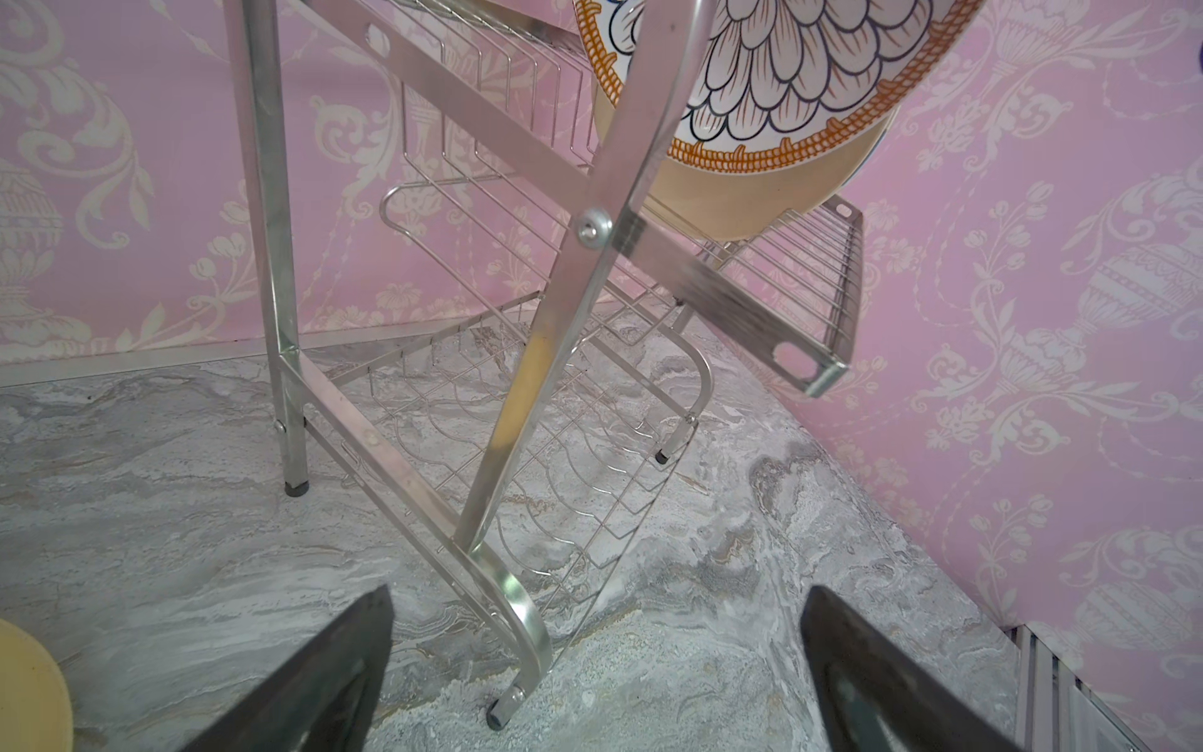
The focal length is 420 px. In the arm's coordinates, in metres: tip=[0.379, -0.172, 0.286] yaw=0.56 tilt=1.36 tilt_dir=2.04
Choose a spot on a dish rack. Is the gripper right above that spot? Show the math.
Dish rack: at (511, 432)
Going straight down, the gripper lands: below the image
Error right in the image ≈ -0.020 m
Error up in the image ≈ 0.072 m
Image right, in the arm's axes = (cos(yaw), sin(yaw)) = (cos(0.56), sin(0.56)) = (0.847, 0.531)
Image up, in the arm's axes = (-sin(yaw), cos(yaw)) = (-0.531, 0.847)
Move = error right * image right + error up * image up = -0.020 * (0.847, 0.531) + 0.072 * (-0.531, 0.847) = (-0.055, 0.050) m
Goal = tip + move = (0.379, -0.172) + (-0.055, 0.050) = (0.324, -0.122) m
Distance to move = sqrt((-0.055)^2 + 0.050^2) = 0.074 m
Lined up (within 0.02 m)? 0.074 >= 0.02, so no
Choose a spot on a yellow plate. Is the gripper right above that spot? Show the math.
Yellow plate: at (729, 205)
Going straight down, the gripper lands: below the image
Error right in the image ≈ 0.082 m
Error up in the image ≈ 0.236 m
Image right, in the arm's axes = (cos(yaw), sin(yaw)) = (cos(0.56), sin(0.56)) = (0.847, 0.531)
Image up, in the arm's axes = (-sin(yaw), cos(yaw)) = (-0.531, 0.847)
Move = error right * image right + error up * image up = 0.082 * (0.847, 0.531) + 0.236 * (-0.531, 0.847) = (-0.056, 0.243) m
Goal = tip + move = (0.379, -0.172) + (-0.056, 0.243) = (0.323, 0.071) m
Distance to move = sqrt((-0.056)^2 + 0.243^2) = 0.249 m
Lined up (within 0.02 m)? 0.249 >= 0.02, so no
